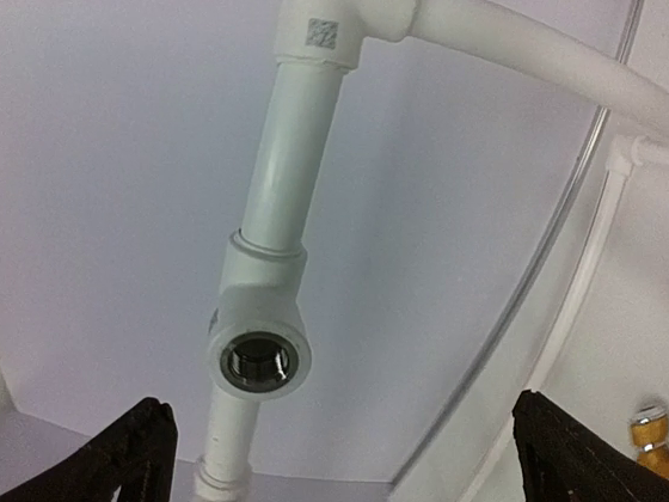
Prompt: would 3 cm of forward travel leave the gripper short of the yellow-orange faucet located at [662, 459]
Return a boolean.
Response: True

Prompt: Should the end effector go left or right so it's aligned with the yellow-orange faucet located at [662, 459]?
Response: Right.

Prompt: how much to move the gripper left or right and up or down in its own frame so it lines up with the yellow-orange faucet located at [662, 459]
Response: Right: 30.2 cm, then down: 23.2 cm.

